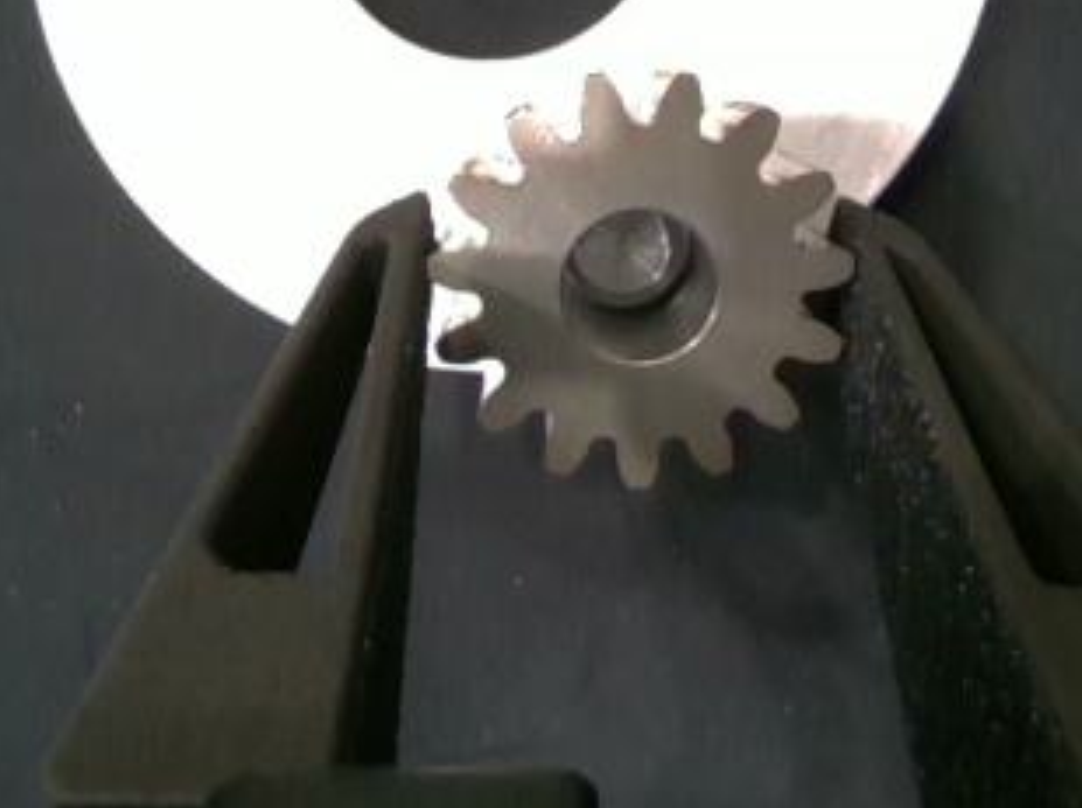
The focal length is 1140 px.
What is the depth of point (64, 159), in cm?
17.4
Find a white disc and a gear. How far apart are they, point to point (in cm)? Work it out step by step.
White disc: pixel (271, 117), depth: about 16.3 cm
Gear: pixel (646, 271), depth: about 12.2 cm
Gap across the image: about 5.4 cm
Depth gap = 16.3 - 12.2 = 4.1 cm
Straight-line distance = sqrt(gap across the image^2 + depth gap^2) = sqrt(5.4^2 + 4.1^2) = 6.8 cm
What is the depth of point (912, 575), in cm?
9.6
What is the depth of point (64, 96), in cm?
17.4
